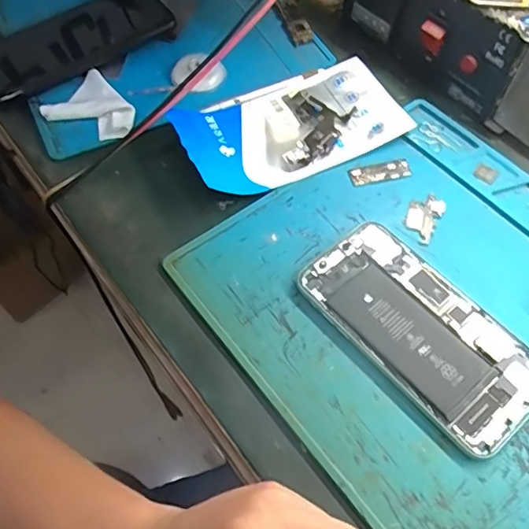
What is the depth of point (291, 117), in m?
0.39
